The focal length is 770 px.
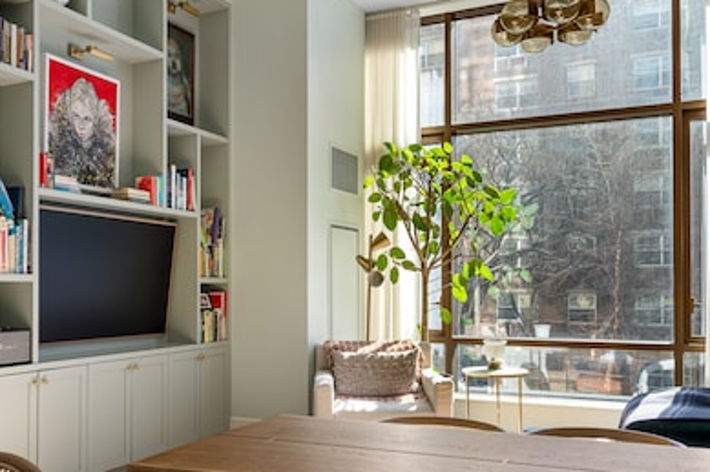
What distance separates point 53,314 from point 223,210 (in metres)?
1.68

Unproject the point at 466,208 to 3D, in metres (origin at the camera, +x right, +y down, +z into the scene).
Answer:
(0.78, -0.19, 5.55)

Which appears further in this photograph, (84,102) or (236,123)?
(236,123)

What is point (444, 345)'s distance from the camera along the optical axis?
242 inches

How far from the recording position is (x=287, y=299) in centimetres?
532

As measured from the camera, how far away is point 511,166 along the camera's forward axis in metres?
6.10

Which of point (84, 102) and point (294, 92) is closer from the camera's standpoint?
point (84, 102)

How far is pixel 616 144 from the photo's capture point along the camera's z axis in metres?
5.85

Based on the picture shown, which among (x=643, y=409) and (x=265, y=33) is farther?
(x=265, y=33)

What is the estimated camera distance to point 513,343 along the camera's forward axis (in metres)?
5.95

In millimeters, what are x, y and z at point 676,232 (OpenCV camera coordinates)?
(2252, -16, 5625)

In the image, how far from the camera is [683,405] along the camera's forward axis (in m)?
4.18

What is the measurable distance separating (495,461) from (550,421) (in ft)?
13.2

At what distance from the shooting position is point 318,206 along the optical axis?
5.50m

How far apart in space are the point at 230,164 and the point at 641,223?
298cm

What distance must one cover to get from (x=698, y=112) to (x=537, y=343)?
6.47 ft

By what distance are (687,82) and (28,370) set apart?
15.6 ft

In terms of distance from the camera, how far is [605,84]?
5.90m

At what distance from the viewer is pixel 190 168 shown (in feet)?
17.2

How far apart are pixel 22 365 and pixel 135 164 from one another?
1.64 metres

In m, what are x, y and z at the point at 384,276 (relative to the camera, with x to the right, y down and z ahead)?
(0.22, 0.31, 6.00)
